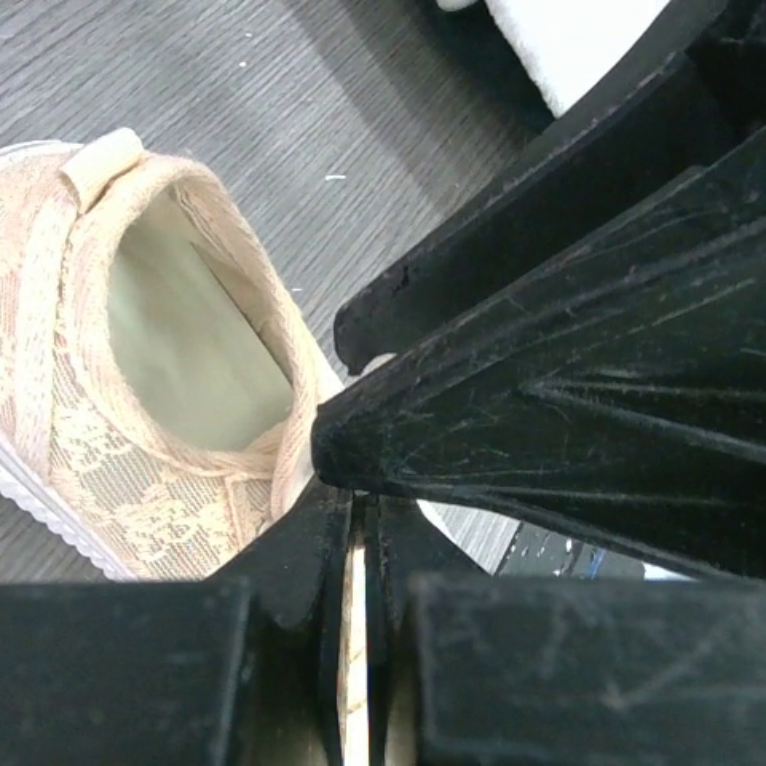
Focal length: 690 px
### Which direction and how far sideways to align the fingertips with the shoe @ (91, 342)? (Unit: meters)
Approximately 0.047 m to the left.

